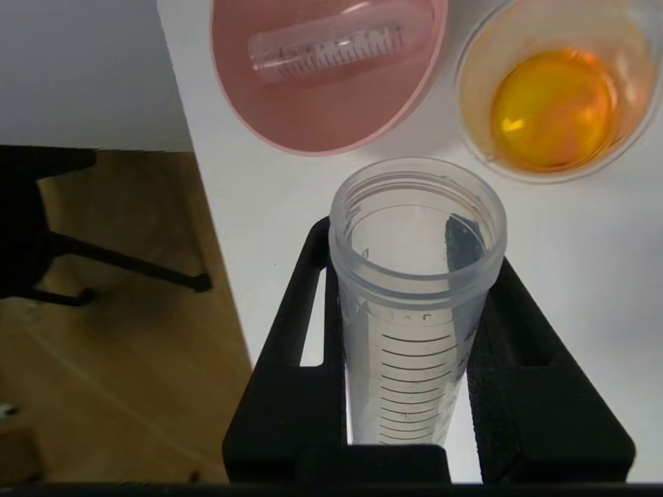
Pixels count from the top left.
The depth at the spot at x=632, y=350 is 26.6 centimeters.
The photo places the spot at x=577, y=326 at a depth of 27.9 centimeters.
The depth of the spot at x=39, y=279 is 107.0 centimeters.
The distance between the lens and the spot at x=72, y=414 is 193.1 centimeters.
The depth of the spot at x=246, y=119 is 28.0 centimeters.
Checking the spot at x=431, y=103 against the spot at x=98, y=364, the one with less depth is the spot at x=431, y=103.
